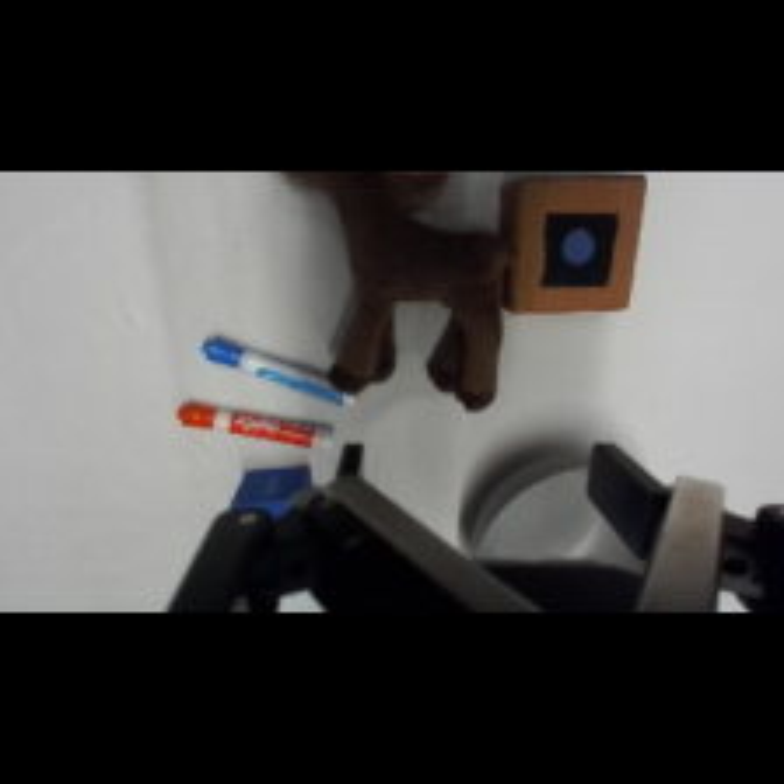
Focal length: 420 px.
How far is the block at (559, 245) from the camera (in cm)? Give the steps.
Actual size ≈ 8.3 cm
Edge pixels: (516, 245), (635, 245)
Size in the image = 635 - 516 = 119 px
Distance from the camera = focal length × actual size / size in the image = 420 × 8.3 / 119 = 29.3 cm
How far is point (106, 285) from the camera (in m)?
0.310
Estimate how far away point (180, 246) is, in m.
0.306
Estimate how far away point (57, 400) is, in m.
0.334
